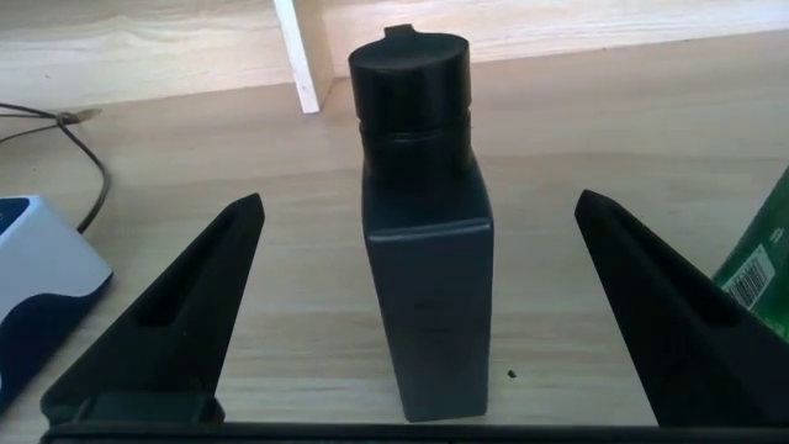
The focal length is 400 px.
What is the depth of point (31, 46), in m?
0.51
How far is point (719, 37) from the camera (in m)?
0.45
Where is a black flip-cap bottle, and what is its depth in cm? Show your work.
Location: (423, 248)
Endpoints: (362, 230), (491, 214)
Apparent span = sqrt((491 - 362)^2 + (230 - 214)^2) = 130 px
Actual span ≈ 3.3 cm
Distance from the camera = focal length * actual span / apparent span = 400 * 3.3 / 130 = 10.2 cm
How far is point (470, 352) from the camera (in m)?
0.14
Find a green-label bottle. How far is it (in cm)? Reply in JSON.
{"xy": [760, 265], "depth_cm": 13.1}
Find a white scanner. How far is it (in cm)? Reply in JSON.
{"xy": [38, 290], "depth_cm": 21.2}
